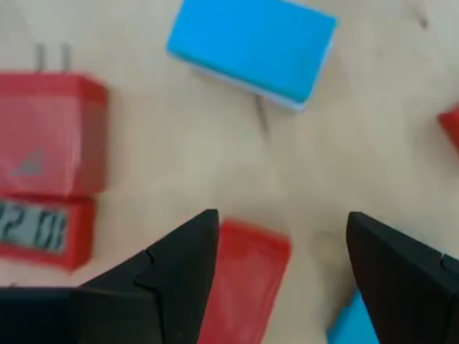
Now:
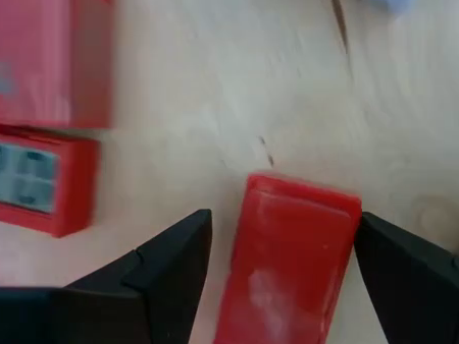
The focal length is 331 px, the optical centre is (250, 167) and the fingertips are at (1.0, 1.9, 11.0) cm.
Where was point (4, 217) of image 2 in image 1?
[23, 258]
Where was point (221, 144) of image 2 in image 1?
[184, 200]
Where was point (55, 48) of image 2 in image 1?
[72, 143]
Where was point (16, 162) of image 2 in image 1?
[34, 218]
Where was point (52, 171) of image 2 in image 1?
[62, 224]
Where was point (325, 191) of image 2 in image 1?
[265, 233]
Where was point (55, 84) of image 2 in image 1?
[72, 166]
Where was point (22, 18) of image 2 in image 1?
[48, 124]
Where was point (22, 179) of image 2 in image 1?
[39, 230]
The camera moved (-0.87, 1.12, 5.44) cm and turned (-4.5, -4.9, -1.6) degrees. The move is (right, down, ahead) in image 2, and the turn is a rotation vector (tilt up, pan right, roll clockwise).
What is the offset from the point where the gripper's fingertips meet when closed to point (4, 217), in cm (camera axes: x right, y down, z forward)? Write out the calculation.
In image 1: (23, 258)
Lens distortion: small
With the camera's turn undone = (23, 258) rotated by (4.5, 4.9, 1.6) degrees = (64, 221)
Disparity in x = 64 − 4 = 60 px
Pixels from centre = 64 − 250 = -186 px
Depth = (focal length × move right − pixels from centre × move ahead) / disparity = (331 × (-0.87) − (-186) × 5.44) / 60 = (-287.97 − (-1011.84)) / 60 = 723.87 / 60 = 12.1 cm
Right of the camera = (x − centre x) × depth / focal length = (4 − 250) × 12.1 / 331 = -9.0 cm
Down from the camera = (y − centre y) × depth / focal length = (217 − 167) × 12.1 / 331 = 1.8 cm
Offset = (right, down, depth) − fingertips = (-9.0, 1.8, 12.1) − (1.0, 1.9, 11.0) = (-10.0, -0.1, 1.1) cm
Would the fingertips close on that exact spot? no
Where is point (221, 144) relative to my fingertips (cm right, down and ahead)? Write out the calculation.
In image 1: (184, 200)
Lens distortion: small
With the camera's turn undone = (184, 200) rotated by (4.5, 4.9, 1.6) degrees = (213, 172)
Disparity in y = 172 − 144 = 28 px
Pixels from centre = 172 − 167 = 5 px
Depth = (focal length × move down − pixels from centre × move ahead) / disparity = (331 × 1.12 − 5 × 5.44) / 28 = (370.72 − 27.2) / 28 = 343.52 / 28 = 12.3 cm
Right of the camera = (x − centre x) × depth / focal length = (221 − 250) × 12.3 / 331 = -1.1 cm
Down from the camera = (y − centre y) × depth / focal length = (144 − 167) × 12.3 / 331 = -0.9 cm
Offset = (right, down, depth) − fingertips = (-1.1, -0.9, 12.3) − (1.0, 1.9, 11.0) = (-2.1, -2.8, 1.3) cm
Would the fingertips close on that exact spot? no
